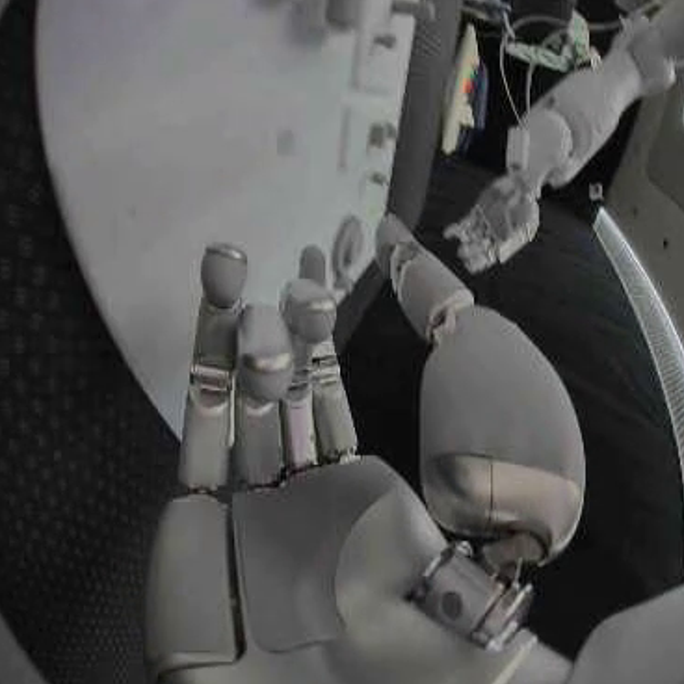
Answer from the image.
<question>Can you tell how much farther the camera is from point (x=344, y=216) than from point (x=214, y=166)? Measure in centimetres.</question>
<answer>Roughly 15.7 cm</answer>
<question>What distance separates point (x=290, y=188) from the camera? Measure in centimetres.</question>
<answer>Roughly 16.4 cm</answer>
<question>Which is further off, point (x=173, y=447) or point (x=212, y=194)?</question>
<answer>Point (x=173, y=447)</answer>
